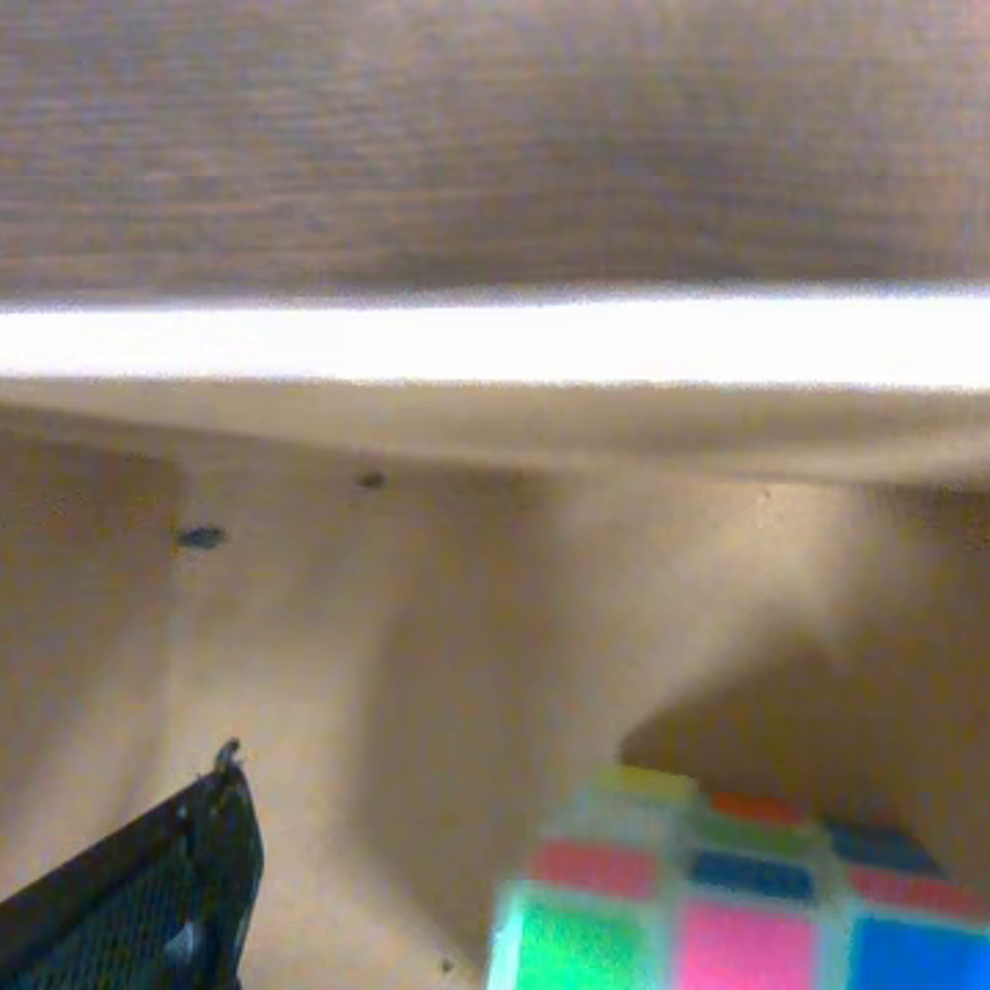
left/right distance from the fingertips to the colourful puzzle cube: Right 12 millimetres
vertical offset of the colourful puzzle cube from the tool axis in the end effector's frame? Down 18 millimetres
